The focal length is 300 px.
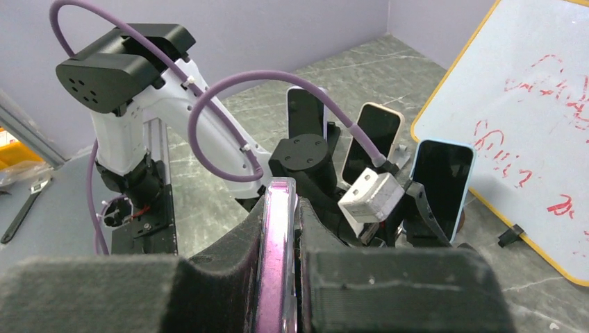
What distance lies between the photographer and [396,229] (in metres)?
0.341

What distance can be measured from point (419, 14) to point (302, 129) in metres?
0.482

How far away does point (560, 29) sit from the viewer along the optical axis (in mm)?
395

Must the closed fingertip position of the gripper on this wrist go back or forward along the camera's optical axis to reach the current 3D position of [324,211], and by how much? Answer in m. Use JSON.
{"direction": "forward", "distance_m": 0.201}

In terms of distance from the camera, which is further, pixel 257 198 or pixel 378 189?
pixel 257 198

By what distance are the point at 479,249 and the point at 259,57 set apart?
686 mm

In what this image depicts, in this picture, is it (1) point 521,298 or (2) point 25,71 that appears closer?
(1) point 521,298

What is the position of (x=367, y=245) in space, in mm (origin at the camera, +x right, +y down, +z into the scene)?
(70, 83, 310)

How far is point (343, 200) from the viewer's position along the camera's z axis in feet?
0.921

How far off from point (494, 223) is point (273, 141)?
45.1 cm

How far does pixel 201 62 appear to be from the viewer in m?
0.779

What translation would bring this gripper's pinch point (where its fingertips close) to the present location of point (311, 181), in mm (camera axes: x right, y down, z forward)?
(18, -1, 177)

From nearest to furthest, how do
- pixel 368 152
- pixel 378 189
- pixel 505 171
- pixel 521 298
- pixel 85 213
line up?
pixel 378 189 < pixel 368 152 < pixel 521 298 < pixel 505 171 < pixel 85 213

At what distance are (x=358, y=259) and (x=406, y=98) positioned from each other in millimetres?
719

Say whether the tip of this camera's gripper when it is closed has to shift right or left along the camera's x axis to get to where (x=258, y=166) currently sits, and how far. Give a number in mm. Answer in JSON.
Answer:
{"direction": "left", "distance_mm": 45}

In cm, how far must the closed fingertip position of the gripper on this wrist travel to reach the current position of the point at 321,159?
17.4

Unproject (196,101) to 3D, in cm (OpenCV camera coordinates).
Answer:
(-11.0, -6.7, 31.8)

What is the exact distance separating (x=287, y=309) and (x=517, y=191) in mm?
464

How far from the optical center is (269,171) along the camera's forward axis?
380mm

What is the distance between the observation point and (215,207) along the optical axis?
0.592 metres

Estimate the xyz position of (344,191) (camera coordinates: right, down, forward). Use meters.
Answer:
(0.055, 0.032, 0.368)

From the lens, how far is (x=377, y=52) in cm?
84.8

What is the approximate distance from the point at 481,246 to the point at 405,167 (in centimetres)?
18.3

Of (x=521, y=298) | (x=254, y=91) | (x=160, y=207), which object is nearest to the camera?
(x=521, y=298)

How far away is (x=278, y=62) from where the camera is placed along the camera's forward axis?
2.823ft

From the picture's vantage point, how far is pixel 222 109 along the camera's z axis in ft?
1.132

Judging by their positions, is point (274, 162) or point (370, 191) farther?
point (274, 162)
